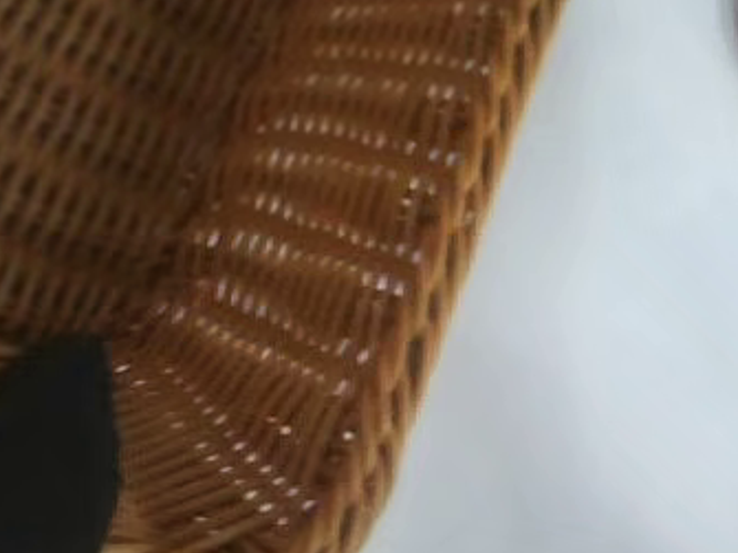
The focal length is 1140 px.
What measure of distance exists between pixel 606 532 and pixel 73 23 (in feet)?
0.85

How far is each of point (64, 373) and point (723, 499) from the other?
0.39 metres

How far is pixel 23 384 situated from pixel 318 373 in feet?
0.49

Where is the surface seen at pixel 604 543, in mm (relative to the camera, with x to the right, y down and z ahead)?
(86, 96, 418)

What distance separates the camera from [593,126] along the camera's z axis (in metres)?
0.39

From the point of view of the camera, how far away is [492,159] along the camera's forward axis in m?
0.25

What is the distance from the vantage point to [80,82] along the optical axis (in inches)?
11.06

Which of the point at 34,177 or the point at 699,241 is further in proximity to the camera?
the point at 699,241

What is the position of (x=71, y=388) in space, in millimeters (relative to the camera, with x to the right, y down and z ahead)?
(-28, 11, 115)

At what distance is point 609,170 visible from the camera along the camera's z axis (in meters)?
0.40

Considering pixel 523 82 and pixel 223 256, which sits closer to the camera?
pixel 523 82

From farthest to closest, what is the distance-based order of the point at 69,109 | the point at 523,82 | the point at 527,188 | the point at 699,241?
the point at 699,241, the point at 527,188, the point at 69,109, the point at 523,82

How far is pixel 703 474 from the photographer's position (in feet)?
1.46

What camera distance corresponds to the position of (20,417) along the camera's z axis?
10.5 centimetres

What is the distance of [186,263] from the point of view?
296mm

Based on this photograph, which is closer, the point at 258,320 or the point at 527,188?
the point at 258,320

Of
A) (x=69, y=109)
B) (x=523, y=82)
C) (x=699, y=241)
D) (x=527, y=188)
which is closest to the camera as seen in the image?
(x=523, y=82)

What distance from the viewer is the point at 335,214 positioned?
0.888 feet

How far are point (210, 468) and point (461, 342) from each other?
5.47 inches

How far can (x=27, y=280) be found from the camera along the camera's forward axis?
0.28 m

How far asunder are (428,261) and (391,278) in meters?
0.01

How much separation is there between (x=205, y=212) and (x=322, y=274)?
1.80 inches

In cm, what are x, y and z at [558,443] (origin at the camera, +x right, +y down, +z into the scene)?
(6.6, 5.8, 40.1)
